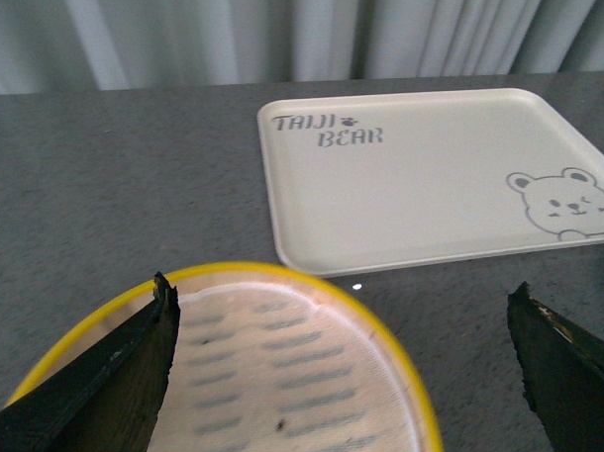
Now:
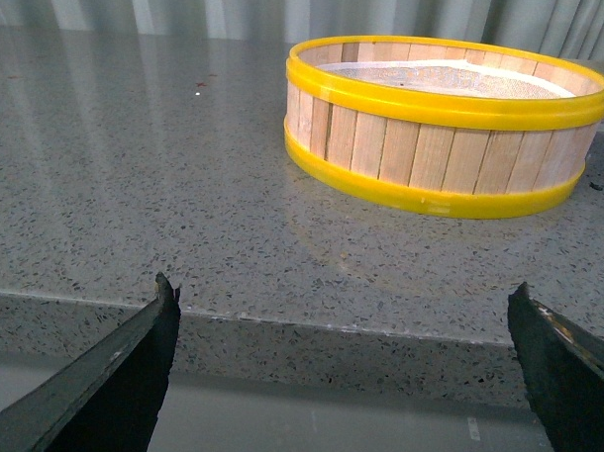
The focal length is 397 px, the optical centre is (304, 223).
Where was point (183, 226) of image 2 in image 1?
out of view
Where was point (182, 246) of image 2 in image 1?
out of view
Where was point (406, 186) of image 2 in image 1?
out of view
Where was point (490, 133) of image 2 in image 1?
out of view
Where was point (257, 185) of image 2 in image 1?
out of view
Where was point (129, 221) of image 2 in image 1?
out of view
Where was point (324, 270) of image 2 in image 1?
out of view
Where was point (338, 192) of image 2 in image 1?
out of view
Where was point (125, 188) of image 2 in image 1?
out of view
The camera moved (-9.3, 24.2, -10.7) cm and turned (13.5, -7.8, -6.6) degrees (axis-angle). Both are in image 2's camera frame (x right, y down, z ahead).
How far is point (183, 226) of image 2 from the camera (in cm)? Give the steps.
In image 1: out of view, so can't triangulate
Depth ≈ 20.4 cm
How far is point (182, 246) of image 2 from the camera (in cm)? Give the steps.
In image 1: out of view, so can't triangulate
Depth ≈ 18.9 cm
